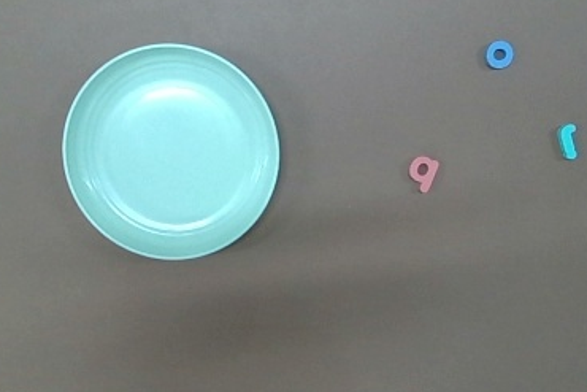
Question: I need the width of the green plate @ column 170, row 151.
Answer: 7.8 in

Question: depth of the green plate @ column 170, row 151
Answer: 22.8 in

